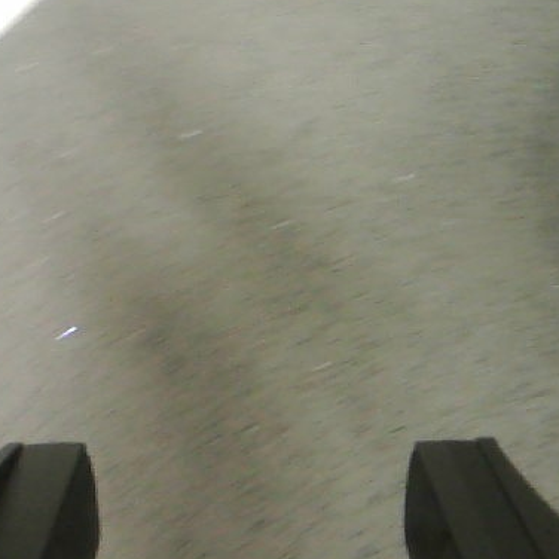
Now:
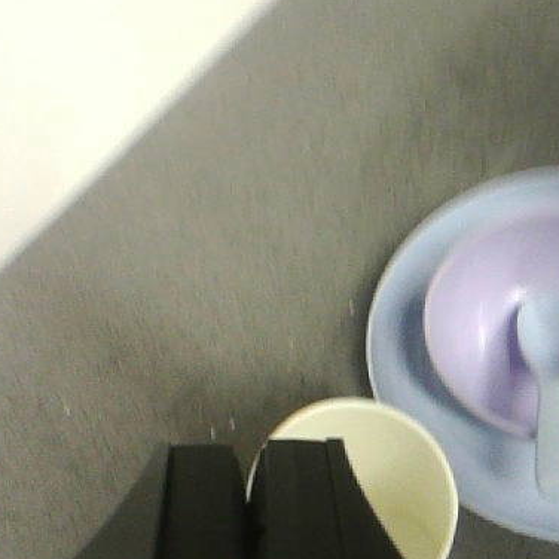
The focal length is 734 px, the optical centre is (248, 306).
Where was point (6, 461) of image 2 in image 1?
[131, 184]
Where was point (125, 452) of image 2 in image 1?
[275, 194]
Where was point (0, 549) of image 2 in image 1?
[122, 281]
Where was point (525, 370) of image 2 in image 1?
out of view
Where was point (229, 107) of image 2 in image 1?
out of view
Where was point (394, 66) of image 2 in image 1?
out of view
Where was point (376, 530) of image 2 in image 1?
on the gripper
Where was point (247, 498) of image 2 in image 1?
on the gripper
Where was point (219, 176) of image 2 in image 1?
out of view
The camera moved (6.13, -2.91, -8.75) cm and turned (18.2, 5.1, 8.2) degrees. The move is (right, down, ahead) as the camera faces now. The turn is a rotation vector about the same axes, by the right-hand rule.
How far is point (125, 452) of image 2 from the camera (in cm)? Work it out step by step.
Same point in image 1: (275, 194)
Lens distortion: small
Without the rotation = (275, 194) rotated by (-18.2, -5.1, -8.2) degrees = (210, 431)
Disparity in x = 210 - 125 = 85 px
Pixels from centre = 210 - 248 = -38 px
Depth = (focal length * move right - pixels from centre * move ahead) / disparity = (734 * 6.13 - (-38) * (-8.75)) / 85 = (4499.42 - 332.5) / 85 = 4166.92 / 85 = 49.0 cm
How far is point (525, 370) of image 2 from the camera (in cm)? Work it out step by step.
Same point in image 1: out of view, so can't triangulate
Depth by eye ≈ 42.0 cm
